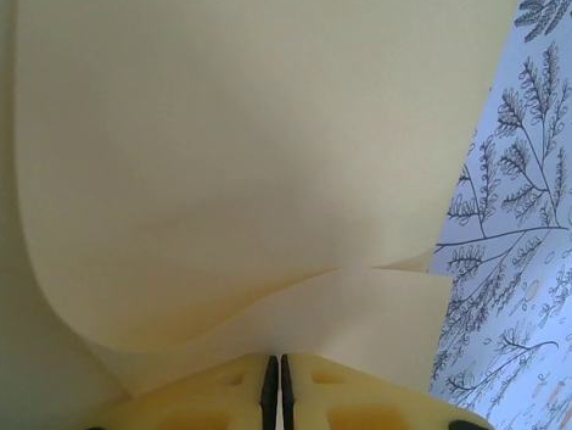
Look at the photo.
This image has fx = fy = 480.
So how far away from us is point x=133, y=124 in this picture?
0.059 m.
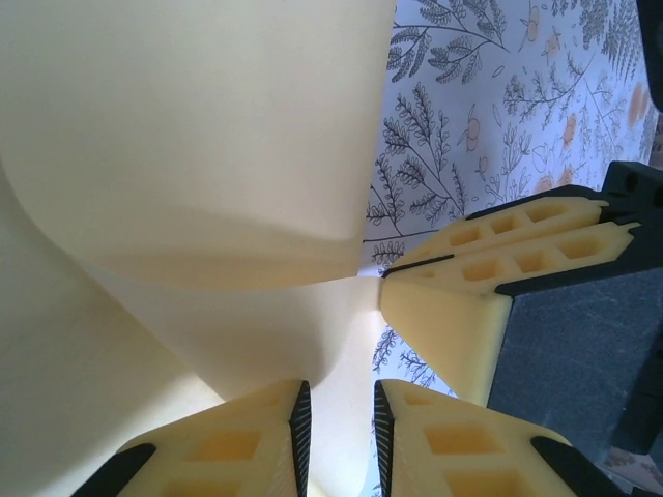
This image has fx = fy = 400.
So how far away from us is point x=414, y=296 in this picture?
0.110 m.
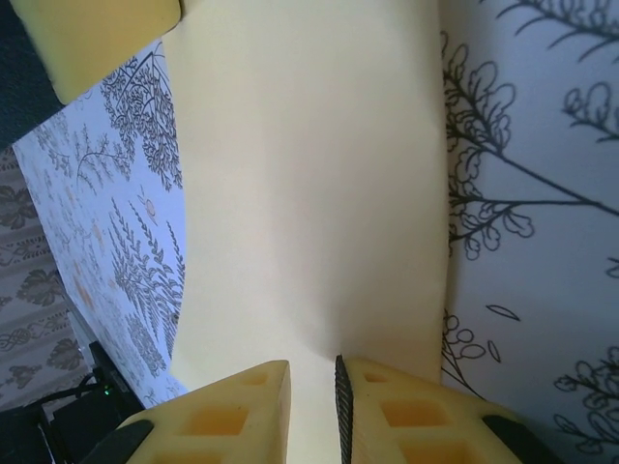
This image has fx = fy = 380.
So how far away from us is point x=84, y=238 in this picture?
0.303 m.
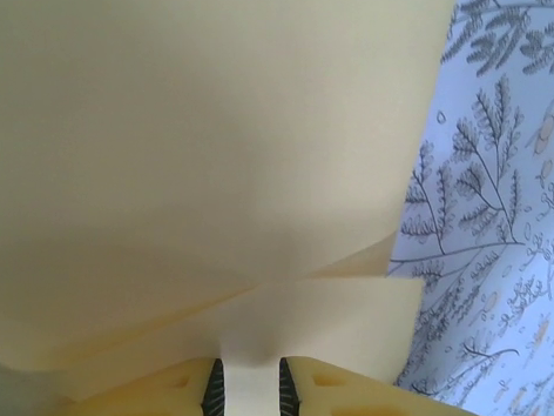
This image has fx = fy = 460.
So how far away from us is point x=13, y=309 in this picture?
0.061 m.
